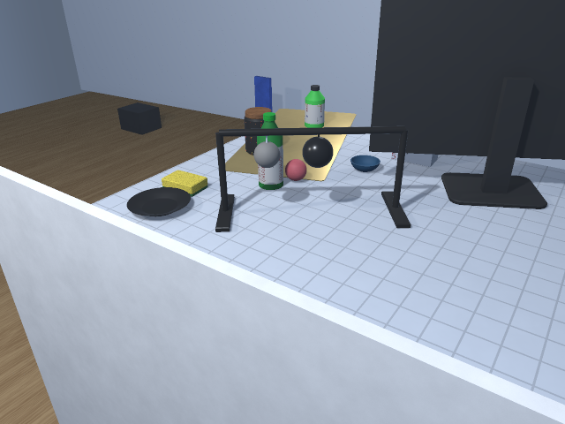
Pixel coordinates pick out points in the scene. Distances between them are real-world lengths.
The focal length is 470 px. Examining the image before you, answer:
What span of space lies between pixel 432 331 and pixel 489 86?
60.1 cm

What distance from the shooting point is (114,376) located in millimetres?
878

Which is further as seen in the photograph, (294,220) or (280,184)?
(280,184)

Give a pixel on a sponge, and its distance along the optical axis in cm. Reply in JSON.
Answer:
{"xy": [185, 182], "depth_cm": 115.8}

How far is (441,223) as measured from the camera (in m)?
1.024

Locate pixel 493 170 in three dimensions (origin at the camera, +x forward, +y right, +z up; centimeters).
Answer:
(110.1, 49.6, 9.9)

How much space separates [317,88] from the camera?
1.539 meters

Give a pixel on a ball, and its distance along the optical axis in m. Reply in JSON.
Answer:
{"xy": [296, 170], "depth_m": 1.183}

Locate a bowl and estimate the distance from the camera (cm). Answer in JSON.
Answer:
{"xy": [365, 162], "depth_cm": 130.5}

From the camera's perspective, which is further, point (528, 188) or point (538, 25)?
point (528, 188)

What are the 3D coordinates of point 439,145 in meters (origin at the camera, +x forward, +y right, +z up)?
(1.119, 0.375, 0.159)

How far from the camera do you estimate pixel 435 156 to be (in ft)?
4.306

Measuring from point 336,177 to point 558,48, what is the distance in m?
0.566

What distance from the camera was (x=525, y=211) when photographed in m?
1.068

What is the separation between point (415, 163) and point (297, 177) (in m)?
0.360

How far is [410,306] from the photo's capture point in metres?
0.787

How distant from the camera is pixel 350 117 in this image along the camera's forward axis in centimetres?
168.2

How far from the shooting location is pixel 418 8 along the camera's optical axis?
0.984 meters

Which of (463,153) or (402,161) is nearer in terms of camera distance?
(402,161)

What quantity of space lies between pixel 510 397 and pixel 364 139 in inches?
46.17

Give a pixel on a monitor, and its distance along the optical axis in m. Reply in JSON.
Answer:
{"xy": [474, 89], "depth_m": 1.046}
